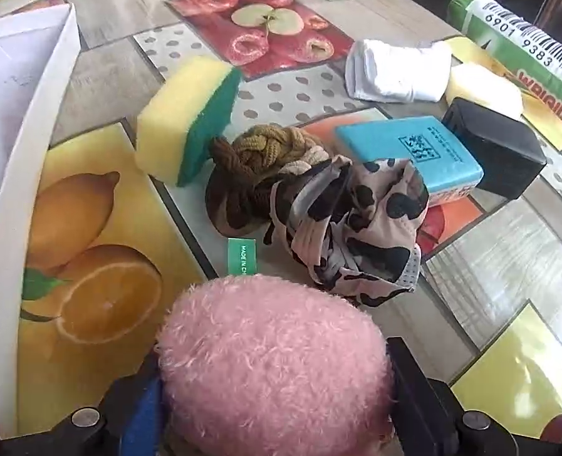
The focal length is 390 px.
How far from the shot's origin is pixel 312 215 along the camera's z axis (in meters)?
0.139

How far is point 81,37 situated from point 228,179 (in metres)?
0.226

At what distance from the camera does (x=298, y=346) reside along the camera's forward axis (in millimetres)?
92

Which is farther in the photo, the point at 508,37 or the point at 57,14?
the point at 508,37

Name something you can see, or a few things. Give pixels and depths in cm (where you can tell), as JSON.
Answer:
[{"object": "fluffy pink plush", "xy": [277, 394], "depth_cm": 8.5}, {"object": "blue box", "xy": [409, 151]}, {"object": "cow-print scrunchie", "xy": [353, 224], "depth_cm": 13.6}, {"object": "yellow-green sponge", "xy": [190, 124], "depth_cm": 15.7}, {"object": "white tray", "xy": [20, 192], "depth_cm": 14.6}, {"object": "white cloth", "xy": [397, 70], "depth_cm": 23.1}]

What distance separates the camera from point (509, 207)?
0.726ft

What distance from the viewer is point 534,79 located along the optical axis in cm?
49.0

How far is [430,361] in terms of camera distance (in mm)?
153

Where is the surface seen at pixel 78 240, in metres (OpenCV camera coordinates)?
(-0.095, 0.005, 0.163)

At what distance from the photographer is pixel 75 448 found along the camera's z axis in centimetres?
6.0

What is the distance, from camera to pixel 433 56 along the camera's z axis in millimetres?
239

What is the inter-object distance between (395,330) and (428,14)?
14.76 inches

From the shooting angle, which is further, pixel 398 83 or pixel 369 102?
pixel 369 102

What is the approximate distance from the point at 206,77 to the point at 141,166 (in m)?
0.054

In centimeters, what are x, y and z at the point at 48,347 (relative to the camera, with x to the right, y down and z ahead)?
(-9.6, 4.8, 13.2)

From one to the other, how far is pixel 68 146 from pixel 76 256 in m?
0.077

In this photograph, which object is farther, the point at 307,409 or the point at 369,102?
the point at 369,102

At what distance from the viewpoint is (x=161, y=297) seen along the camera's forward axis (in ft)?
0.503
